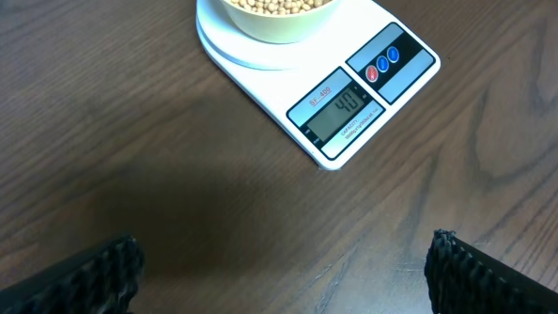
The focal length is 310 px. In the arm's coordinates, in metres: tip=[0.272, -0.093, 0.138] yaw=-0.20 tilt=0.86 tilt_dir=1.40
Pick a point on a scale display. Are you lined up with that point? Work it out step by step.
Scale display: pixel (340, 108)
Spot straight below the gripper: (290, 265)
Offset right in the picture ≈ 0.041 m
Offset up in the picture ≈ 0.122 m
Picture right, in the arm's axes = (cos(yaw), sin(yaw)) = (cos(-0.20), sin(-0.20)) = (0.980, -0.199)
Picture up, in the arm's axes = (-sin(yaw), cos(yaw)) = (0.199, 0.980)
Move = offset right × picture right + offset up × picture up = 0.041 × (0.980, -0.199) + 0.122 × (0.199, 0.980) = (0.064, 0.111) m
Target = tip + move = (0.272, -0.093) + (0.064, 0.111) = (0.336, 0.018) m
Length of the move = √(0.064² + 0.111²) = 0.128 m
Lined up (within 0.02 m)? 0.128 ≥ 0.02, so no
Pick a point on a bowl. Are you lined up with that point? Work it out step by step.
Bowl: pixel (280, 21)
Spot straight below the gripper: (290, 265)
Offset right in the picture ≈ -0.007 m
Offset up in the picture ≈ 0.156 m
Picture right, in the arm's axes = (cos(yaw), sin(yaw)) = (cos(-0.20), sin(-0.20)) = (0.980, -0.199)
Picture up, in the arm's axes = (-sin(yaw), cos(yaw)) = (0.199, 0.980)
Move = offset right × picture right + offset up × picture up = -0.007 × (0.980, -0.199) + 0.156 × (0.199, 0.980) = (0.024, 0.154) m
Target = tip + move = (0.272, -0.093) + (0.024, 0.154) = (0.296, 0.061) m
Length of the move = √(0.024² + 0.154²) = 0.156 m
Lined up (within 0.02 m)? 0.156 ≥ 0.02, so no
